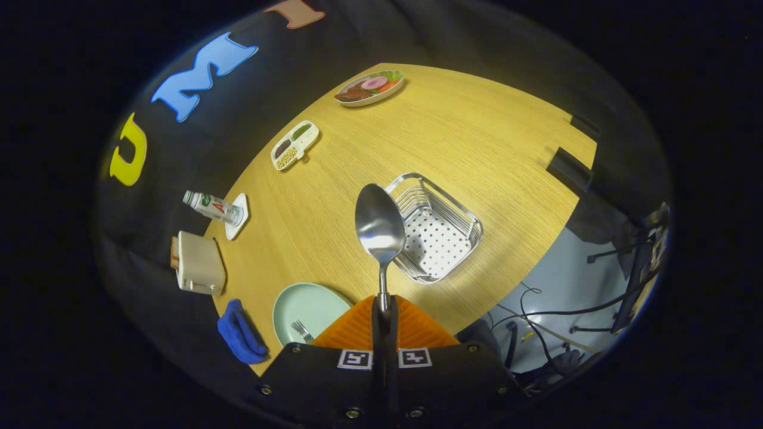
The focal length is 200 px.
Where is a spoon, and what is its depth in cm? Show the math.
Position in the image: (380, 224)
Edge pixels: (368, 252), (405, 241)
Span in pixels = √((405 - 368)² + (252 - 241)²) = 39 px
Physical span ≈ 2.8 cm
Distance from the camera = focal length × physical span / span in pixels = 200 × 2.8 / 39 = 14.4 cm
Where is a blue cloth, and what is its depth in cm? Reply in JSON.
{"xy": [253, 344], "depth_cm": 27.1}
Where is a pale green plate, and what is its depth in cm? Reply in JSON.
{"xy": [308, 302], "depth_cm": 27.9}
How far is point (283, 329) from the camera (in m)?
0.270
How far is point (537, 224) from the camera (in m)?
0.209
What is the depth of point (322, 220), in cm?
34.4
